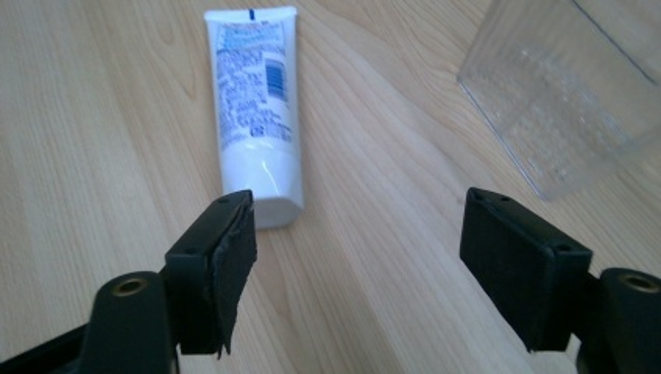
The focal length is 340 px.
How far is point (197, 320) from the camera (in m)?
0.07
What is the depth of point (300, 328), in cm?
16.3
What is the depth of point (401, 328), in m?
0.17
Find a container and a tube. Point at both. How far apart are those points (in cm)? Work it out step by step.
Container: pixel (565, 86), depth ≈ 15.4 cm
Tube: pixel (258, 117), depth ≈ 16.6 cm
Offset across the image ≈ 14.4 cm
Depth offset = 16.6 - 15.4 = 1.2 cm
Total distance = √(offset across the image² + depth offset²) = √(14.4² + 1.2²) = 14.4 cm
